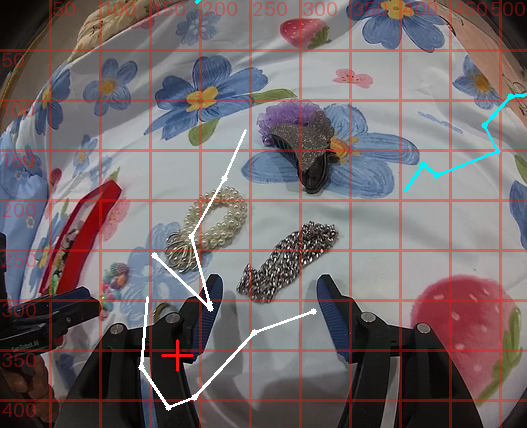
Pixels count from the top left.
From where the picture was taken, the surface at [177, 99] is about 37 cm away.
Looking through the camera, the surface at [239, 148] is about 23 cm away.
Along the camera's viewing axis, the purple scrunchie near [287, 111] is 20 cm out.
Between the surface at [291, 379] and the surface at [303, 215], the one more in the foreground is the surface at [291, 379].
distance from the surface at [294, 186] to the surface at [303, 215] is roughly 3 cm
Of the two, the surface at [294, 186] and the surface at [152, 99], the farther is the surface at [152, 99].
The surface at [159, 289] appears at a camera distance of 15 cm.
